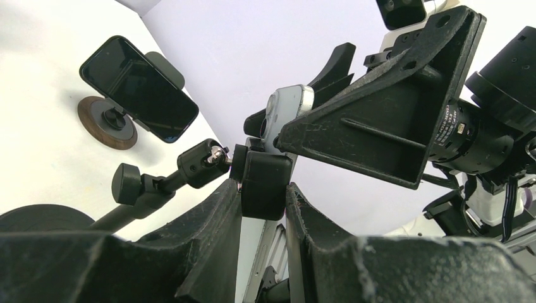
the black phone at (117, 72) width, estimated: 71 mm
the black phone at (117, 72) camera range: 350 mm
